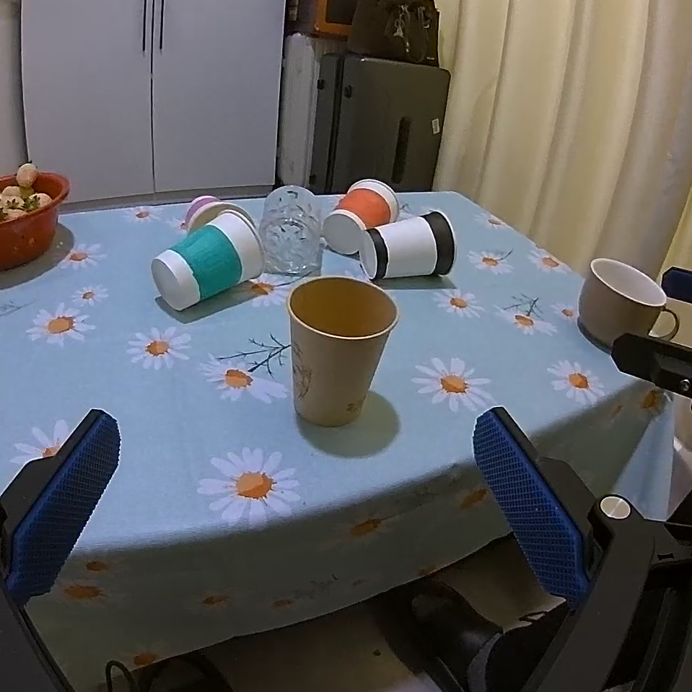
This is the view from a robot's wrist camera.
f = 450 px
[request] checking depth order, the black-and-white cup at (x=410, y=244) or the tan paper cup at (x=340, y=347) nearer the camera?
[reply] tan paper cup
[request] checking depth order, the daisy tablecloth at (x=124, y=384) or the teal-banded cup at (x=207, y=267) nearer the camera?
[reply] daisy tablecloth
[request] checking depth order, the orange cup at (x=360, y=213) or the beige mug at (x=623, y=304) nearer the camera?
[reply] beige mug
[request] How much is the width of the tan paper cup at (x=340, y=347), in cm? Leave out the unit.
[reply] 5.7
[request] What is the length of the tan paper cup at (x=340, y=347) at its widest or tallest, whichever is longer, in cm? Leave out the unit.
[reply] 10.3
